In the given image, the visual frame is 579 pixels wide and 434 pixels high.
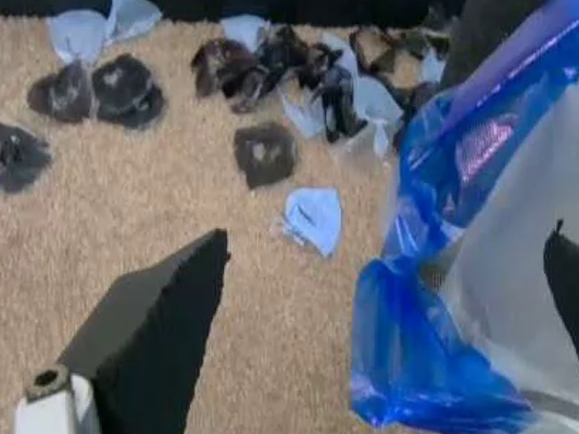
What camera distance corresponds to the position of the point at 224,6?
21.02 inches

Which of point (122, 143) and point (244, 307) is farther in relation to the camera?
point (122, 143)

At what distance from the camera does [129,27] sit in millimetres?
524

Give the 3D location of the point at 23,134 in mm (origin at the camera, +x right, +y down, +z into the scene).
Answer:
(-239, -55, 450)

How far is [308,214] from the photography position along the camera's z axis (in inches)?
17.17

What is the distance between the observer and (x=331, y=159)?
47.0 cm

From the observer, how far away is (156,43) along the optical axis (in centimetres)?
52.4

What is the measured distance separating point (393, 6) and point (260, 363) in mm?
367

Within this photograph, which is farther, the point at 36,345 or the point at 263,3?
the point at 263,3

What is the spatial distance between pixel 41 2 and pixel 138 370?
508 mm

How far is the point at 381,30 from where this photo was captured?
0.564 m

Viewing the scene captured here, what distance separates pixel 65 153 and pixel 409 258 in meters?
0.376

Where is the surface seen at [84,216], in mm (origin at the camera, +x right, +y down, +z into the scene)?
(-175, 0, 419)

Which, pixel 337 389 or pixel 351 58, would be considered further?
pixel 351 58

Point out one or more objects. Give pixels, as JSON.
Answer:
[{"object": "blue handle", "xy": [442, 343]}]

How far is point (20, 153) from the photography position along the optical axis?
440mm

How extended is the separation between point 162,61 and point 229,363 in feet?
0.880

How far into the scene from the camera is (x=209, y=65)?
1.687ft
